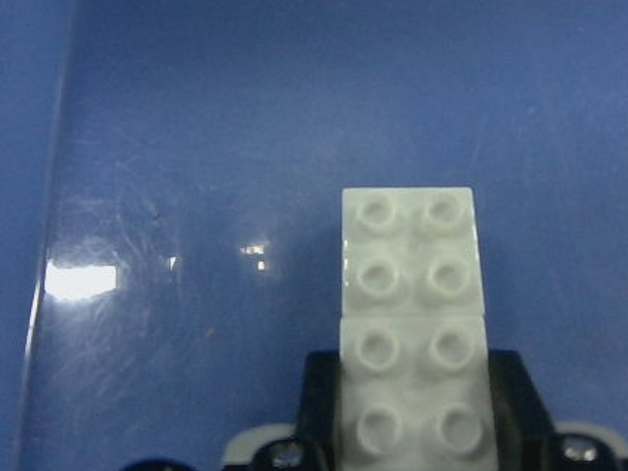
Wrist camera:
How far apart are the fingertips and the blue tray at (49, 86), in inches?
5.4 inches.
